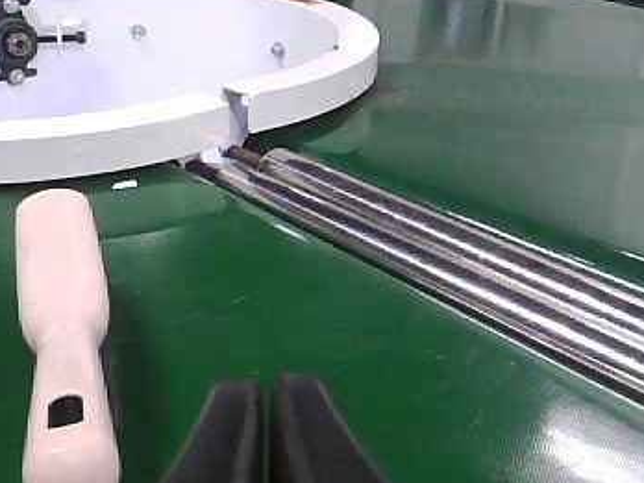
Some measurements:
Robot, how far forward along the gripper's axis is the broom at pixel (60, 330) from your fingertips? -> 211 mm or so.
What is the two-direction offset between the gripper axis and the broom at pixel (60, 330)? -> The gripper should go 77 mm left and 96 mm down.
